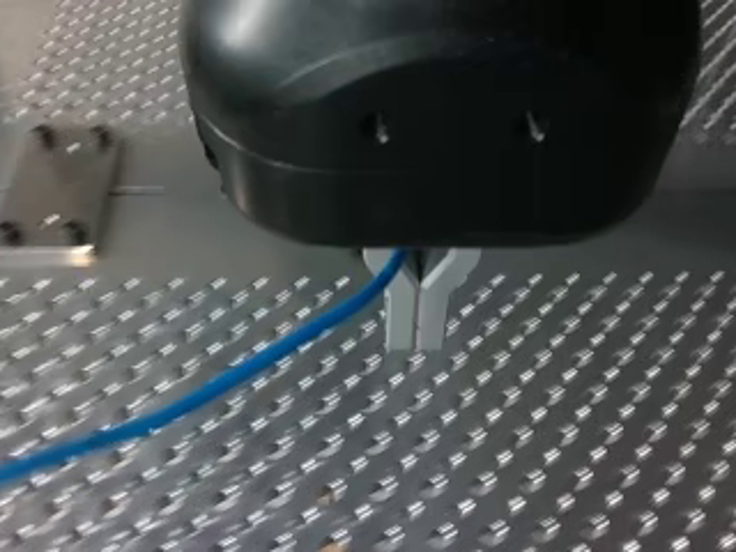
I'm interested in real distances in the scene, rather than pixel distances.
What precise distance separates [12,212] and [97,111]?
10.2 cm

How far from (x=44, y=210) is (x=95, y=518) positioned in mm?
171

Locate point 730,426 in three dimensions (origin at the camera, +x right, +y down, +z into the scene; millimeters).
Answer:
(158, 66, 305)

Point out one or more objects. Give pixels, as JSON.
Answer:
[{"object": "blue cable", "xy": [215, 387]}]

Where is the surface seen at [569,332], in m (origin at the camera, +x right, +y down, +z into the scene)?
(0.096, 0.027, 0.335)

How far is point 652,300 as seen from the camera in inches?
13.97

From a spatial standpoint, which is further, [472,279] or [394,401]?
[472,279]

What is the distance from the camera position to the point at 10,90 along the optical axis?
431mm

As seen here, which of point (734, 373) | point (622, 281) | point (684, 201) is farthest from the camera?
point (684, 201)

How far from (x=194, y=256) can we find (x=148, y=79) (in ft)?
0.548

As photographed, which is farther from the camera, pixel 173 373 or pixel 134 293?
pixel 134 293

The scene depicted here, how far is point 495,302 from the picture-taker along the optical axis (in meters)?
0.344

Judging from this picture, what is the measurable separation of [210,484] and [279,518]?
30mm

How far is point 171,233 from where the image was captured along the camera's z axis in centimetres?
35.7

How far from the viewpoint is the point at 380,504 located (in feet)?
0.868

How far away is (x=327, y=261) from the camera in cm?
35.3

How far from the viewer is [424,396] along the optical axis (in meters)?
0.300

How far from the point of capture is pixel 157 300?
32.5 centimetres
